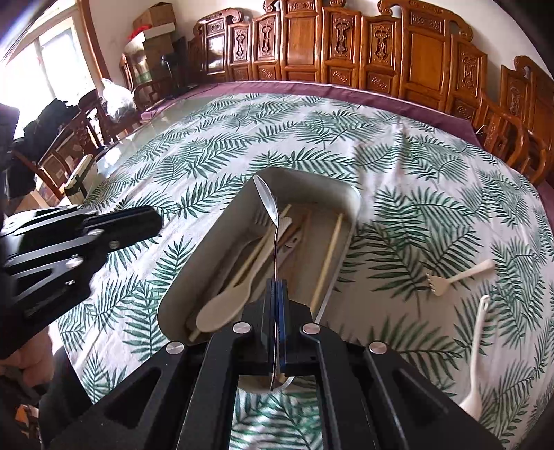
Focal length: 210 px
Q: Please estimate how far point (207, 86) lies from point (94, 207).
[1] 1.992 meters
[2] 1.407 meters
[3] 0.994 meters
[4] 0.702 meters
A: [2] 1.407 meters
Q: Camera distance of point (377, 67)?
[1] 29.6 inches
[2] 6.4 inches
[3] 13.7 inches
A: [1] 29.6 inches
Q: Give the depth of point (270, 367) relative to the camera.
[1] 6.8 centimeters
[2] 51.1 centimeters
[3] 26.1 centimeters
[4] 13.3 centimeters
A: [1] 6.8 centimeters
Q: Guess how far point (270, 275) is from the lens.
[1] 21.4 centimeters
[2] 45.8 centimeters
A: [1] 21.4 centimeters
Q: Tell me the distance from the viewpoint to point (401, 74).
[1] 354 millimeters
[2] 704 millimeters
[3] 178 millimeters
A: [2] 704 millimeters
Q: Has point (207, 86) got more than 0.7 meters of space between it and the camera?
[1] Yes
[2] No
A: [1] Yes
